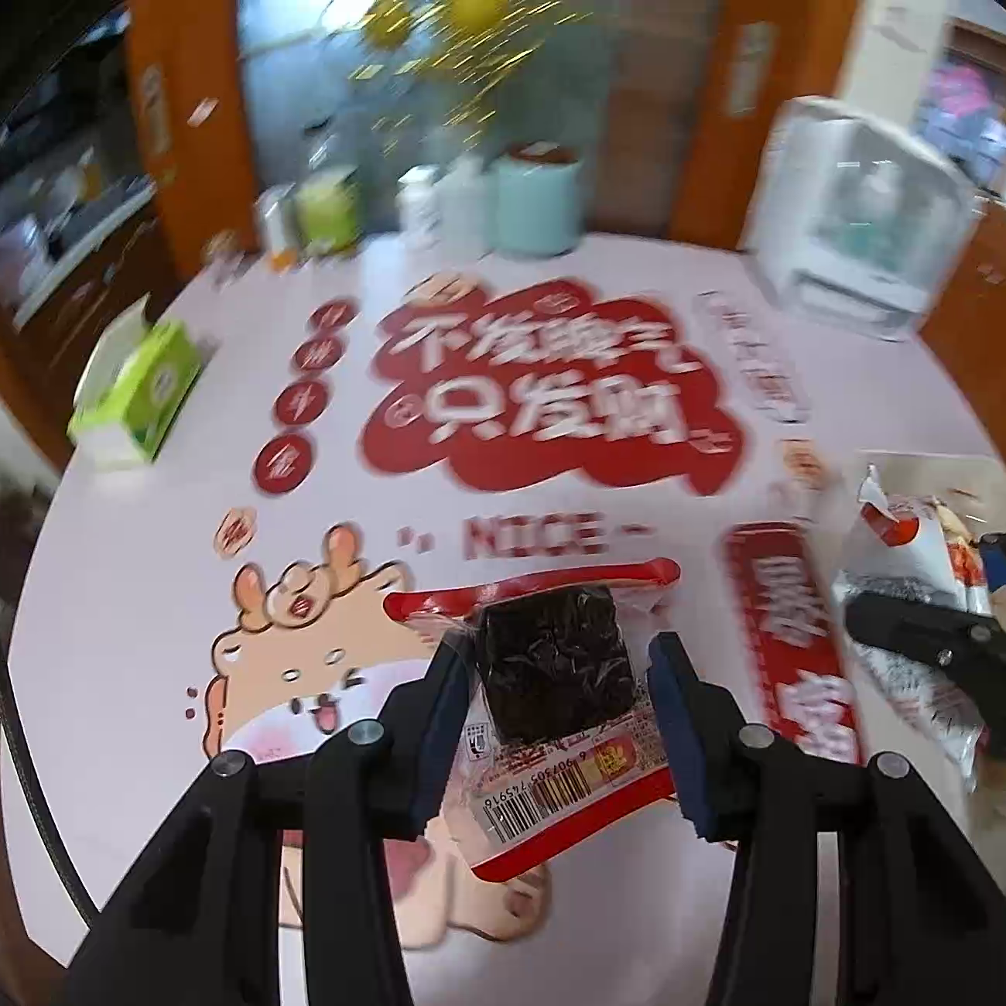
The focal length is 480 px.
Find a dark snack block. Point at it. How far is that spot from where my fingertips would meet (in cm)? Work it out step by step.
Where the fingertips would meet: pixel (553, 648), depth ≈ 13.1 cm
Dark snack block: pixel (550, 655), depth ≈ 11.4 cm
Ahead = object depth − fingertip depth = 11.4 − 13.1 = -1.7 cm
Right of the fingertips ≈ -0.1 cm
Down from the fingertips ≈ -0.3 cm
Distance = √(ahead² + right² + down²) = √((-1.7)² + (-0.1)² + (-0.3)²) = 1.7 cm
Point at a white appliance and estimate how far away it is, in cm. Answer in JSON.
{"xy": [860, 218], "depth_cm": 40.0}
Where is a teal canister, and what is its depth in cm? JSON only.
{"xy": [538, 176], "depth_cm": 41.6}
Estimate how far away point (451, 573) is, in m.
0.29
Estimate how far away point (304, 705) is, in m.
0.23
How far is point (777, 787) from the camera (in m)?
0.06
